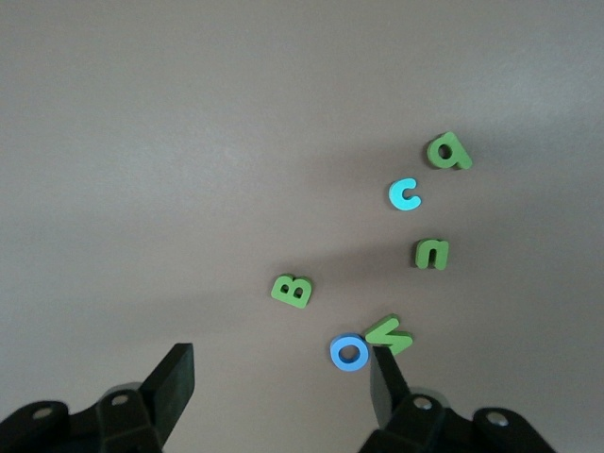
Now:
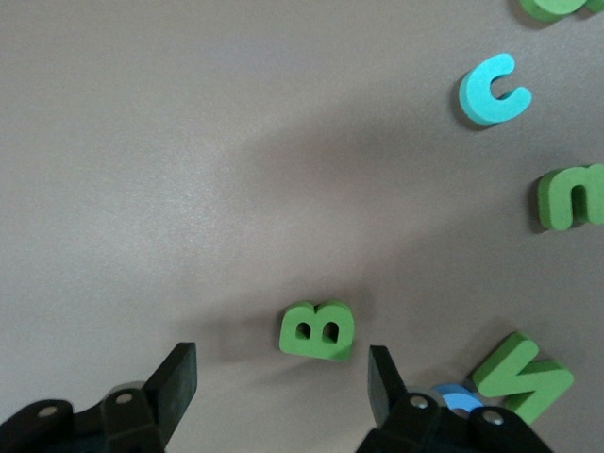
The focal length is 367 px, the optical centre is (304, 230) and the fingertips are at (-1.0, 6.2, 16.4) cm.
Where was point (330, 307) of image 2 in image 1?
[301, 280]
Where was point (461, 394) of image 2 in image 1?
[357, 339]
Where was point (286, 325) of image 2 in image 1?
[276, 284]
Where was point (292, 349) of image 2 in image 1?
[277, 296]
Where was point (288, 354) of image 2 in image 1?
[274, 298]
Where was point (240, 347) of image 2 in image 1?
[249, 289]
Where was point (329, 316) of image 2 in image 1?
[299, 284]
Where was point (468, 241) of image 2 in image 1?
[378, 263]
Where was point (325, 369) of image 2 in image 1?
[291, 310]
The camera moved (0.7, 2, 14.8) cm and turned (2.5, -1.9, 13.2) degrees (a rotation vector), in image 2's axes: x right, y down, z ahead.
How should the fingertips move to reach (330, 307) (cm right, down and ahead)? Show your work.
Match in image 1: (301, 280)
Lens distortion: small, but the point shifts too little to triangulate reliably
Depth by eye ≈ 15.6 cm
Right of the camera = (x - centre x) · depth / focal length = (330 - 304) · 15.6 / 367 = 1.1 cm
Down from the camera = (y - centre y) · depth / focal length = (307 - 230) · 15.6 / 367 = 3.3 cm
Offset = (right, down, depth) - fingertips = (1.1, 3.3, 15.6) - (-1.0, 6.2, 16.4) = (2.1, -2.9, -0.8) cm
Between the fingers? no
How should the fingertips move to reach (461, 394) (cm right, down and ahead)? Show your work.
Match in image 1: (357, 339)
Lens distortion: small
Without the rotation = (357, 339) rotated by (-2.5, 1.9, -13.2) degrees = (396, 341)
Disparity in x = 396 - 461 = -65 px
Pixels from centre = 396 - 304 = 92 px
Depth = (focal length · move right - pixels from centre · move ahead) / disparity = (367 · 0.7 - 92 · 14.8) / (-65) = (256.9 - 1361.6) / (-65) = -1104.7 / (-65) = 17.0 cm
Right of the camera = (x - centre x) · depth / focal length = (461 - 304) · 17.0 / 367 = 7.3 cm
Down from the camera = (y - centre y) · depth / focal length = (394 - 230) · 17.0 / 367 = 7.6 cm
Offset = (right, down, depth) - fingertips = (7.3, 7.6, 17.0) - (-1.0, 6.2, 16.4) = (8.3, 1.4, 0.6) cm
Between the fingers? no
